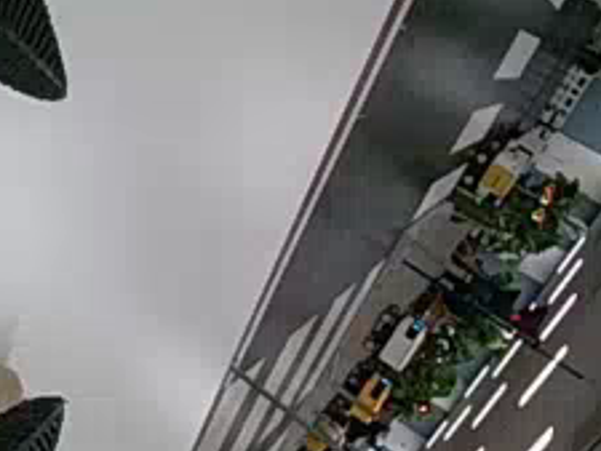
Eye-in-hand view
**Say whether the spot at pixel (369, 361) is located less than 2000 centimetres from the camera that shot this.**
yes

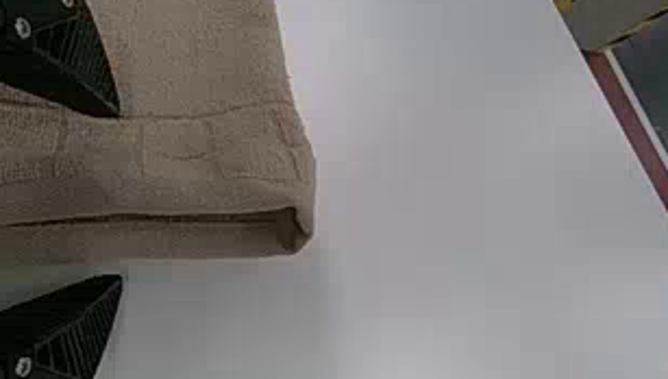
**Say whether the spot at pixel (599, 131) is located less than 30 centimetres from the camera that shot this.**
no

